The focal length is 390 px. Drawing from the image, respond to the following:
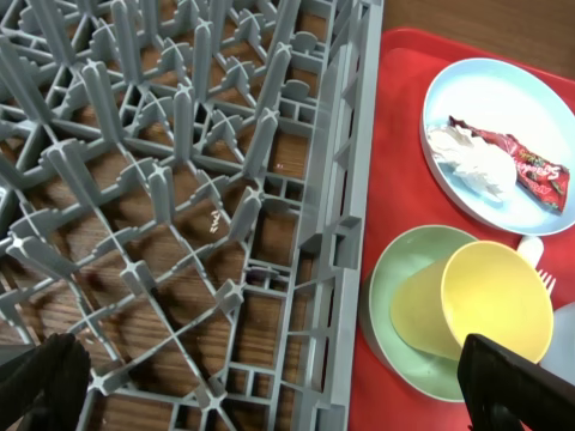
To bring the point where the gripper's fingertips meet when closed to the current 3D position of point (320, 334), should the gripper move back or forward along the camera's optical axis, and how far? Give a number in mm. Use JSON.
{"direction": "forward", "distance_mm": 119}

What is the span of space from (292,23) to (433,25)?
174 mm

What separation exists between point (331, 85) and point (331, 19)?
108mm

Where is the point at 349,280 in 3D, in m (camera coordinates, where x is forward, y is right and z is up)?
(0.203, 0.032, -0.034)

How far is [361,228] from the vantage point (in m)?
0.22

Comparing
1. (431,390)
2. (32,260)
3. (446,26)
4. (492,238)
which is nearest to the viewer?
(32,260)

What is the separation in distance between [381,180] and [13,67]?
0.913 ft

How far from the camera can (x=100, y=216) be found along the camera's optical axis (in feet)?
0.86

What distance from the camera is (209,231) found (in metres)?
0.29

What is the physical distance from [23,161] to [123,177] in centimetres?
6.9

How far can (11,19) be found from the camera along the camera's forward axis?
0.972ft

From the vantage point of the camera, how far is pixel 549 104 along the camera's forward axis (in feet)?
1.32

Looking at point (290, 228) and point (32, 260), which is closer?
point (32, 260)

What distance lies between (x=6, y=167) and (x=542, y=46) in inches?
21.62

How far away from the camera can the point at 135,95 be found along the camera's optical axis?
11.87 inches

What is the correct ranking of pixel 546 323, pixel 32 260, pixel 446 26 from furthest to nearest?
1. pixel 446 26
2. pixel 546 323
3. pixel 32 260

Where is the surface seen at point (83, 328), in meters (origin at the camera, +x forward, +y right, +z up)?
(0.246, -0.133, -0.074)

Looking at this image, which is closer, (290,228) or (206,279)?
(206,279)

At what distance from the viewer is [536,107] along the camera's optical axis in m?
0.41

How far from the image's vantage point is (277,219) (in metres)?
0.31

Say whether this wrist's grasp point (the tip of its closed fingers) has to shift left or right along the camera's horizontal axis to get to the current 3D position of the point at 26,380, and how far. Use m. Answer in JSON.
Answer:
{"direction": "left", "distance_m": 0.045}

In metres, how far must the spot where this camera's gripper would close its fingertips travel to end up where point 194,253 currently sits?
0.18

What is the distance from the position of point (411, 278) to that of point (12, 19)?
1.208 feet

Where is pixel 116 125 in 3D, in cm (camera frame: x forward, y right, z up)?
(26.6, -11.9, 6.3)

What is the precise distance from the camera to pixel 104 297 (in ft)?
0.85

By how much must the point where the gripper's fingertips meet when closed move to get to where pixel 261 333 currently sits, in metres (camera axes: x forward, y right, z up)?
(0.183, -0.014, -0.051)

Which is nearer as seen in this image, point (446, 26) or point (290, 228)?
point (290, 228)
